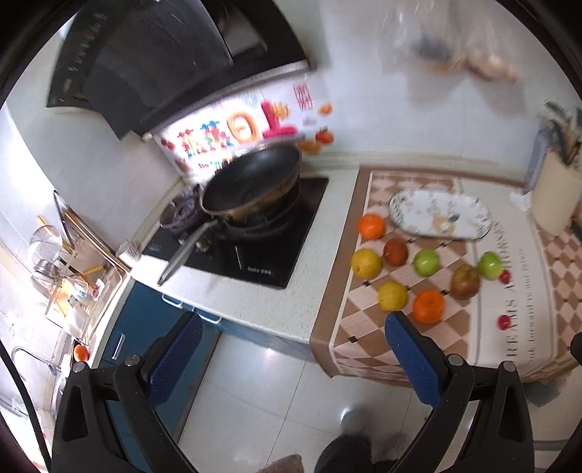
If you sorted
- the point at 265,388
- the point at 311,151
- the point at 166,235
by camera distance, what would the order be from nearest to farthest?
the point at 311,151 < the point at 166,235 < the point at 265,388

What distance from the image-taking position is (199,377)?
1.101 metres

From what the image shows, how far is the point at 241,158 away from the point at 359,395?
1.117 meters

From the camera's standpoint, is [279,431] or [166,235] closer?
[166,235]

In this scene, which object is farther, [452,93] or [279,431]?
[279,431]

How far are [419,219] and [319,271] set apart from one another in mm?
262

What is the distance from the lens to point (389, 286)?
0.346 m

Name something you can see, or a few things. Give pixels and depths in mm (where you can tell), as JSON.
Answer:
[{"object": "dark wok", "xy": [251, 182], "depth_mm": 644}, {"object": "black hob", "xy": [240, 233]}]

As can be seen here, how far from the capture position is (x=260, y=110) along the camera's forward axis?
58.8 cm

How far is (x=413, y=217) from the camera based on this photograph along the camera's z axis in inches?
18.23

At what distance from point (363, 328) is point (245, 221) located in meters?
0.344

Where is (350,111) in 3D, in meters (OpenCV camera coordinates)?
(0.156, -0.365, 0.507)

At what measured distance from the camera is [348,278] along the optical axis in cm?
43.3

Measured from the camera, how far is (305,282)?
1.508ft

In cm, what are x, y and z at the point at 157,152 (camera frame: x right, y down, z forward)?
(-62.5, -43.6, 82.4)

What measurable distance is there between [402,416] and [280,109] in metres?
1.322

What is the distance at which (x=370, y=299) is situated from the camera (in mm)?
390

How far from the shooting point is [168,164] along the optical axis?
0.895m
